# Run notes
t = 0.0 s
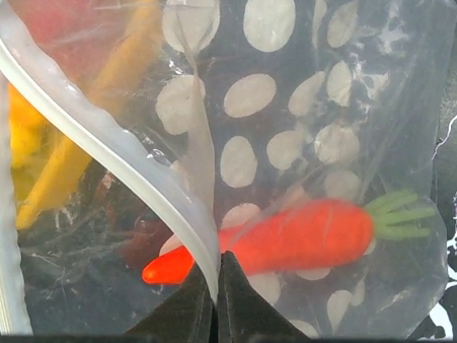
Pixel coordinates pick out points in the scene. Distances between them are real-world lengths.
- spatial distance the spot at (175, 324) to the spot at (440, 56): 292 mm
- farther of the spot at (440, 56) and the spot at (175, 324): The spot at (440, 56)
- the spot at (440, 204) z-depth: 309 mm
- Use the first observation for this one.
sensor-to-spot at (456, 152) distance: 305 mm
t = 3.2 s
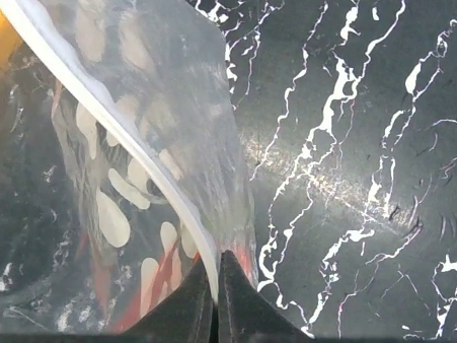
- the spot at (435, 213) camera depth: 366 mm
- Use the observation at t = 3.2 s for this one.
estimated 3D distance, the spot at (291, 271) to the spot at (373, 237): 74 mm
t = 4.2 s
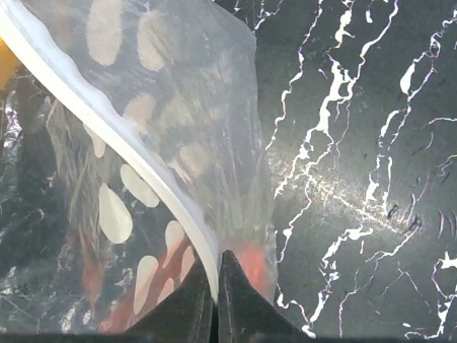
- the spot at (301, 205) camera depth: 377 mm
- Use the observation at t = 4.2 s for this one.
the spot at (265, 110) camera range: 388 mm
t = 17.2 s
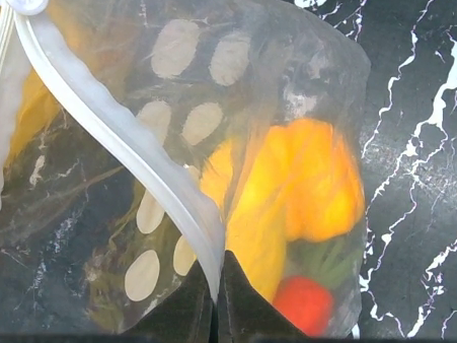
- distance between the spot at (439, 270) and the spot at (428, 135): 101 mm
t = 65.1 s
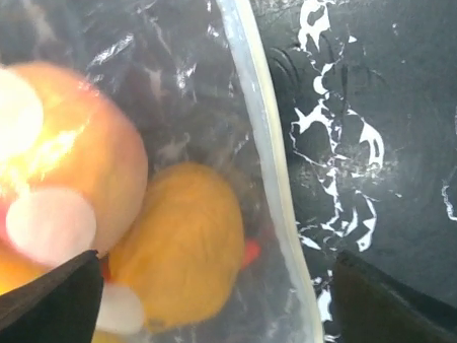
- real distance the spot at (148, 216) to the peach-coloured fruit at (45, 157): 54 mm
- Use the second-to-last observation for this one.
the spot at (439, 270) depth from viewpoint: 326 mm
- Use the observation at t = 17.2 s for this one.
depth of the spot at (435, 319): 324 mm
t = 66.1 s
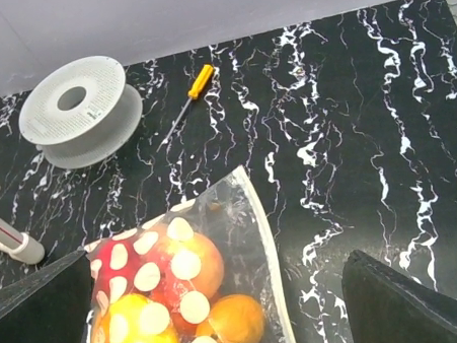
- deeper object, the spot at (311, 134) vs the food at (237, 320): The spot at (311, 134)
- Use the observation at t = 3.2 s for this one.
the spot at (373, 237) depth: 366 mm
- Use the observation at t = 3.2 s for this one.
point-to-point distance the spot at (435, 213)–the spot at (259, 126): 164 mm
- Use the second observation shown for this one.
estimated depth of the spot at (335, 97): 379 mm
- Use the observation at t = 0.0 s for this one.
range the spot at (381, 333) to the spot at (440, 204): 105 mm
